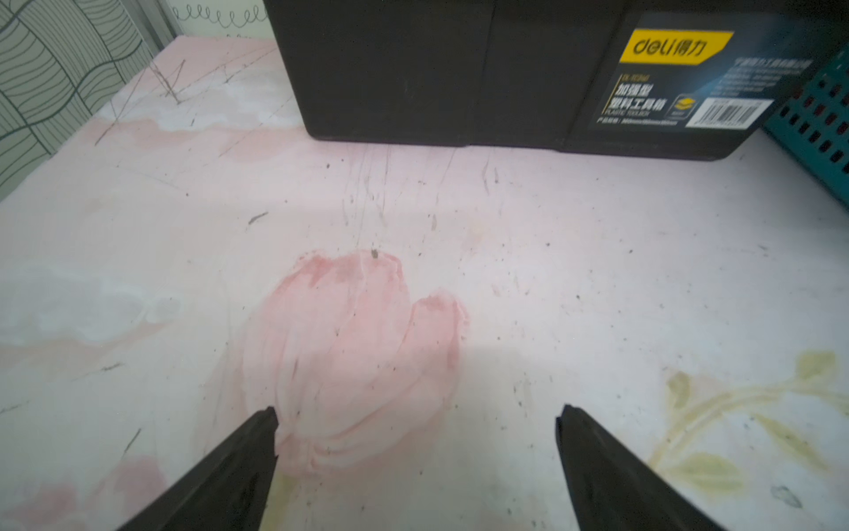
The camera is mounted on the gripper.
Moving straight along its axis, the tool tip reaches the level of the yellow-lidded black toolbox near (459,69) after 15.4 cm.
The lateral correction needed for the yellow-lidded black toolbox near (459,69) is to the right.
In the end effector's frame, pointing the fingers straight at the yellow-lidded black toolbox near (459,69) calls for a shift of 2.5 cm right and 10.2 cm up.
